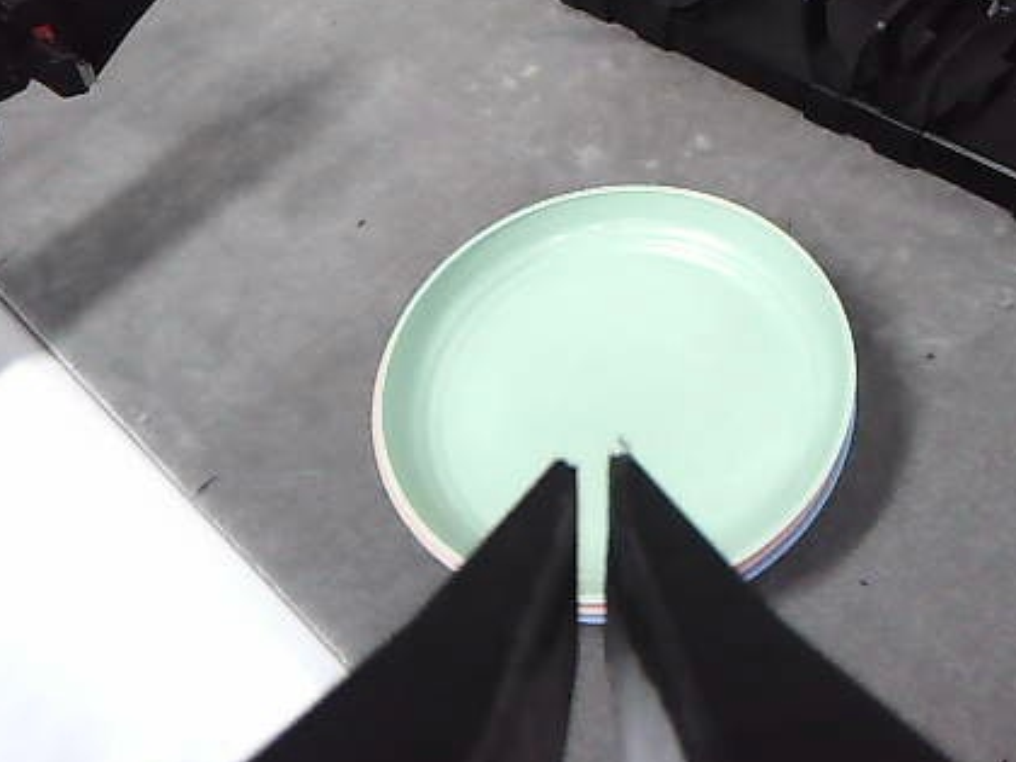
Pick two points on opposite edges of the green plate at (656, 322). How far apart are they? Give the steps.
Real size ≈ 20.1 cm
Edge pixels: (378, 465), (847, 329)
Size in the image = √((847 − 378)² + (465 − 329)²) = 488 px
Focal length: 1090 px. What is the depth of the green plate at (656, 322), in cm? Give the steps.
Depth = focal length × real size ÷ size in the image = 1090 × 20.1 ÷ 488 = 44.9 cm
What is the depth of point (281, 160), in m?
0.630
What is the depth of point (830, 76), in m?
0.553
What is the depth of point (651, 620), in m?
0.088
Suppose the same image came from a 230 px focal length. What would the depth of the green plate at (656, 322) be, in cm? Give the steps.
Depth = focal length × real size ÷ size in the image = 230 × 20.1 ÷ 488 = 9.5 cm
